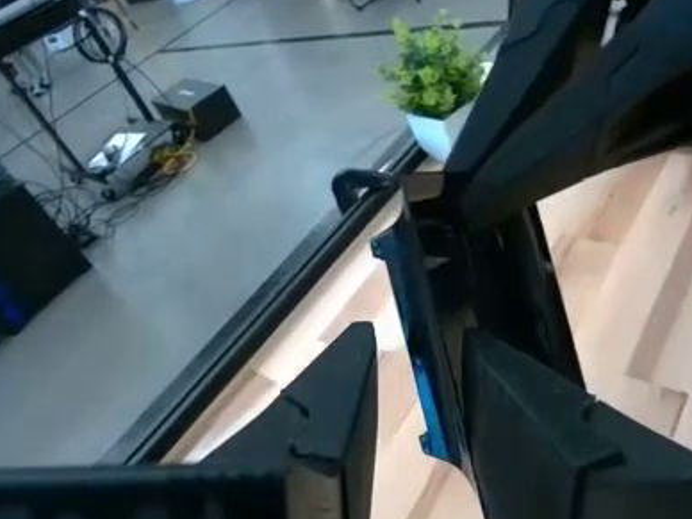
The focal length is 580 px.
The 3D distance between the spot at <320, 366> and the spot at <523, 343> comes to 61 mm.
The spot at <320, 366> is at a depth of 86 mm.
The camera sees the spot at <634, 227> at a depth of 502 mm.
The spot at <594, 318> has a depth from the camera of 449 mm.
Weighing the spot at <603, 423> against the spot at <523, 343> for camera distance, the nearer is the spot at <603, 423>.
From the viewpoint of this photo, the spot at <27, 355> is 2395 mm away.
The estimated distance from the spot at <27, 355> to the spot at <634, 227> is 2481 mm.
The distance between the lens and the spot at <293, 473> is 39 mm.
